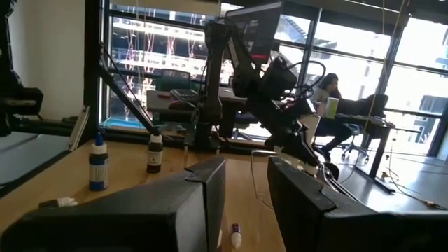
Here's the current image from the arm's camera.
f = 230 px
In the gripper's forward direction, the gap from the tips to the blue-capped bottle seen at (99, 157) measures 11.8 inches.
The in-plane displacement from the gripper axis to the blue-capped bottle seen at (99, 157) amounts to 10.5 inches to the left and 6.1 inches down.
